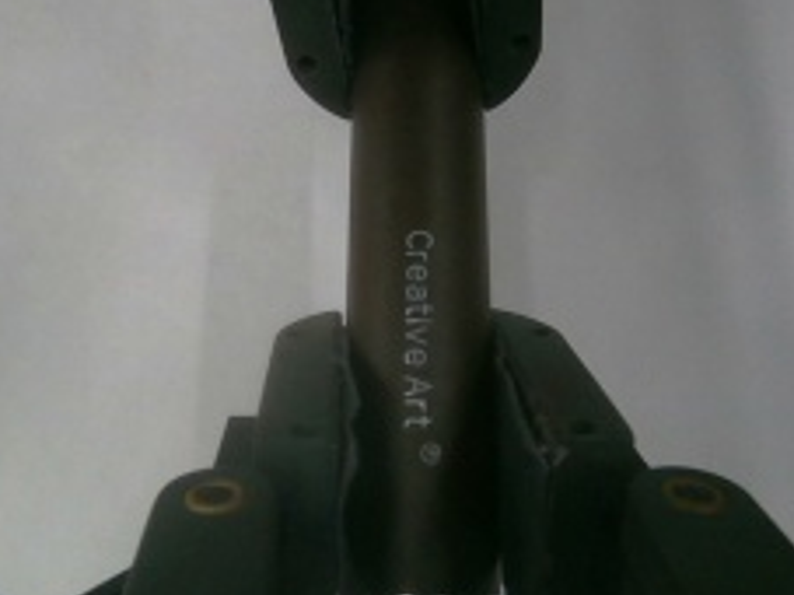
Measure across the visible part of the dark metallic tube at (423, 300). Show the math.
Physical size ≈ 1.5 cm
Endpoints: (351, 300), (487, 301)
Size in pixels = sqrt((487 - 351)^2 + (301 - 300)^2) = 136 px
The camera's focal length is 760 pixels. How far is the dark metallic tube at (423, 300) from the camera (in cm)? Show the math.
Depth = focal length * physical size / size in pixels = 760 * 1.5 / 136 = 8.4 cm
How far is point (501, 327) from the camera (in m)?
0.090
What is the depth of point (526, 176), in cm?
16.2
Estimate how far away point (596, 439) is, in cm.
7.1
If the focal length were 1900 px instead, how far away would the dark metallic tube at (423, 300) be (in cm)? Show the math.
Depth = focal length * physical size / size in pixels = 1900 * 1.5 / 136 = 21.0 cm
